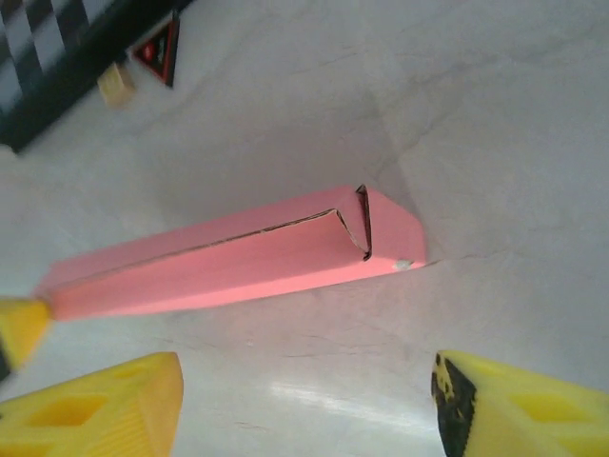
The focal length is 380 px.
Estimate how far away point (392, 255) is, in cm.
16.8
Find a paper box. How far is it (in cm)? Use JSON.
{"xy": [343, 233], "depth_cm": 13.5}
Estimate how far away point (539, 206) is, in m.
0.224
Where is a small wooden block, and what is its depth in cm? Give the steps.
Location: (117, 88)
Opposite edges: (107, 69), (124, 103)
Apparent span = √((124 − 107)² + (103 − 69)²) = 38 px
Actual span ≈ 3.6 cm
Depth = focal length × actual span ÷ apparent span = 380 × 3.6 ÷ 38 = 36.0 cm
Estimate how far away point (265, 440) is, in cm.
30.2
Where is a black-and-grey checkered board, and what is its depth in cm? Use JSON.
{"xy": [39, 29], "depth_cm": 37.9}
